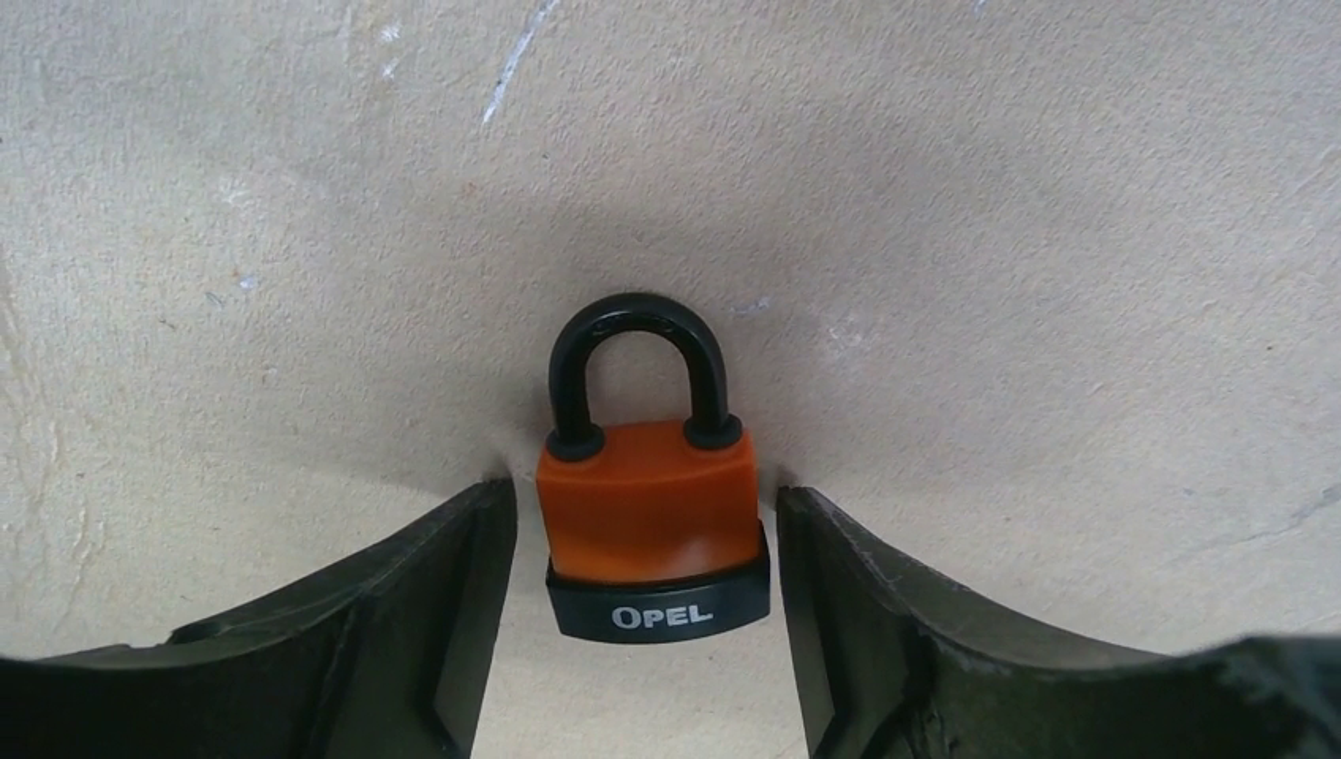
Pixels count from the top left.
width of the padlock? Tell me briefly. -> The real width of the padlock is roughly 41 millimetres.
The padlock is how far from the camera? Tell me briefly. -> From the viewpoint of this photo, the padlock is 125 millimetres away.
